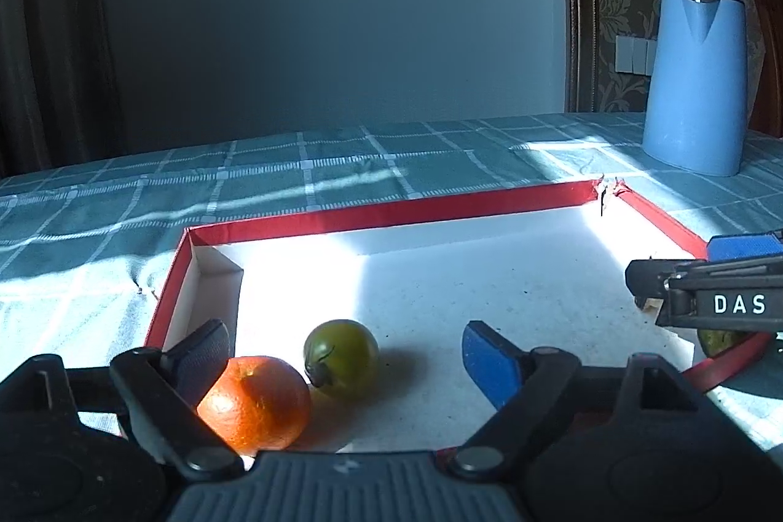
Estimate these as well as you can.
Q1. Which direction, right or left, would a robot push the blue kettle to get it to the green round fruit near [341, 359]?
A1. Left

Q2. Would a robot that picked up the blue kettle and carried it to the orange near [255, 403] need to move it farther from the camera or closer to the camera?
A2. Closer

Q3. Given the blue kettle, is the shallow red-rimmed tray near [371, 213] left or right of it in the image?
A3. Left

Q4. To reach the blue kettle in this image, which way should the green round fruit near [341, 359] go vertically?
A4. Up

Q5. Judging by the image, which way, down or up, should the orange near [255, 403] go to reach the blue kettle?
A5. Up

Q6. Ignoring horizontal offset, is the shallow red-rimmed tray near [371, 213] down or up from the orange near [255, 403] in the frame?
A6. Up

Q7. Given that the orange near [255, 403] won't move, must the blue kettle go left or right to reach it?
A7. Left

